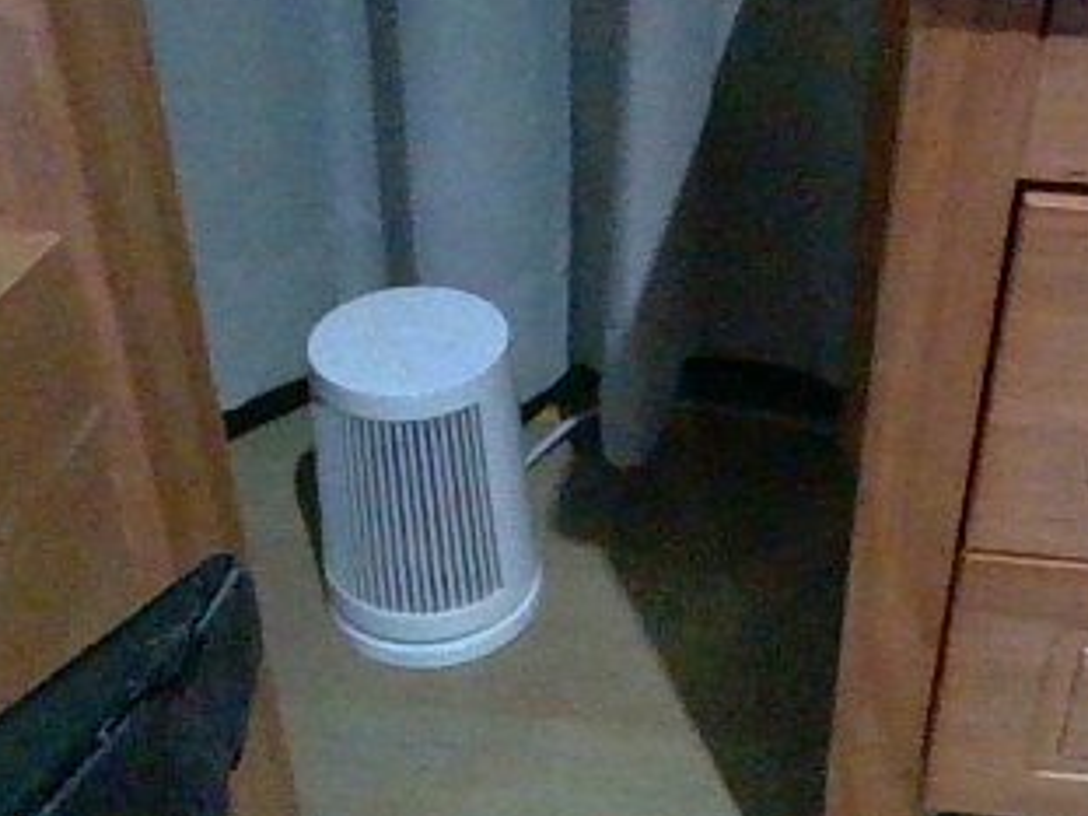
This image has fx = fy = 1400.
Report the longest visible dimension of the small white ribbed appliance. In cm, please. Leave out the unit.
21.9
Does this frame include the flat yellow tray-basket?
Nope
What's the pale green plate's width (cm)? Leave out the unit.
Pale green plate not found
